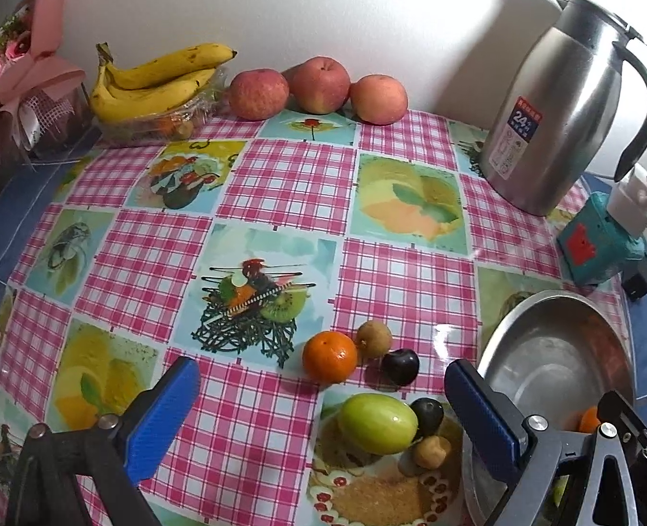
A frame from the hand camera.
farthest of the green fruit at pixel column 376, row 423 and the small brown fruit at pixel column 373, row 339:
The small brown fruit.
the plum at pixel column 400, row 366 vs point column 465, row 397 nearer:
Point column 465, row 397.
the small brown fruit at pixel column 373, row 339 / the steel thermos at pixel column 549, row 126 distance:
10.7 in.
